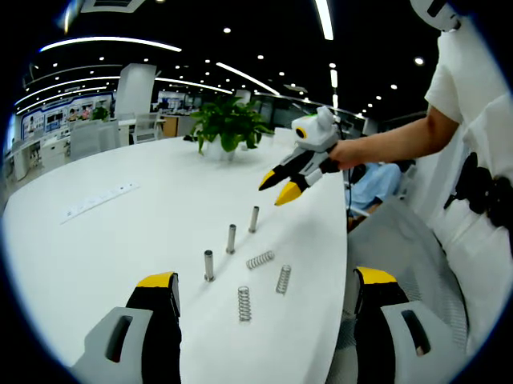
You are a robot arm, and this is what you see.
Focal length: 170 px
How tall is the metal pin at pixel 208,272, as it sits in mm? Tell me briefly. I'd say 60 mm.
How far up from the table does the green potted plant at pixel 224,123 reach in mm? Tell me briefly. It's 266 mm tall.
